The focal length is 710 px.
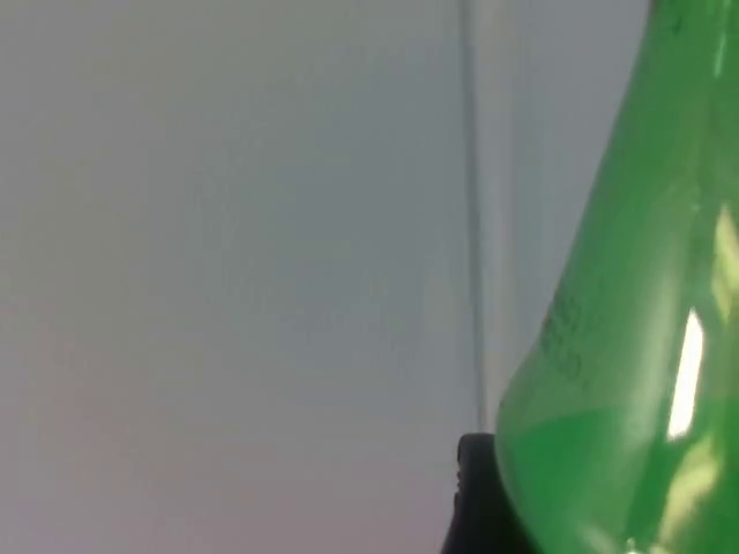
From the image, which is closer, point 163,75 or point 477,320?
point 163,75

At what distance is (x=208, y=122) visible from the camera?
330 millimetres

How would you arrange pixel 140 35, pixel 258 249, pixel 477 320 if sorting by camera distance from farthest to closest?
pixel 477 320 → pixel 258 249 → pixel 140 35

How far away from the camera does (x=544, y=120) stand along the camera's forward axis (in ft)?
1.277

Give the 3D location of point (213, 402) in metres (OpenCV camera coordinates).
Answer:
(-0.084, 0.058, 0.370)

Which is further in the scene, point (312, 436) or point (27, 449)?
point (312, 436)

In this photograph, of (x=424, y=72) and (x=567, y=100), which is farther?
(x=567, y=100)

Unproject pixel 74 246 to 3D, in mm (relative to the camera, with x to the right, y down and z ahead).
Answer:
(-136, -20, 325)

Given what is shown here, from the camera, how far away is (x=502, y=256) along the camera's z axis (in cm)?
41.3

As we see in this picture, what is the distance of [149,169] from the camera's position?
327mm

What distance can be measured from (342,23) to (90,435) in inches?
9.27

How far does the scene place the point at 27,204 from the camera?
0.312m

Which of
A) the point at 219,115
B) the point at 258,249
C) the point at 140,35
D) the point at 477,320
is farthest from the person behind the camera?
the point at 477,320

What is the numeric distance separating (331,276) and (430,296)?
60 mm

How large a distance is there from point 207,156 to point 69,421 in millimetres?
145

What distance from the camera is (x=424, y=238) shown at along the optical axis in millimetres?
385

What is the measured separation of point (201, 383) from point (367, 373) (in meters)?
0.091

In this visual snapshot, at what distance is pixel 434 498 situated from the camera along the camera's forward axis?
1.427 ft

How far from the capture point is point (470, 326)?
1.352 ft

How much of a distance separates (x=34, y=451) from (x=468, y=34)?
11.76 inches

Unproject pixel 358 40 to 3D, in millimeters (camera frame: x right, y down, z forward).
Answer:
(-8, -121, 346)

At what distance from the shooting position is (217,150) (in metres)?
0.335

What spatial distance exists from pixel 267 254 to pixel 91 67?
11.5cm
